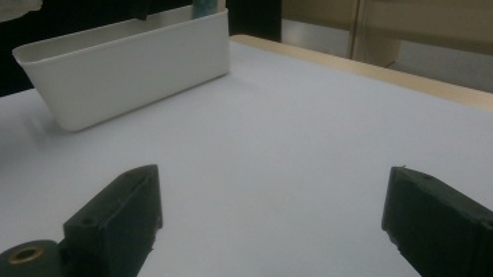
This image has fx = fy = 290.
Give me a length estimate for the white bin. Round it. 25 cm
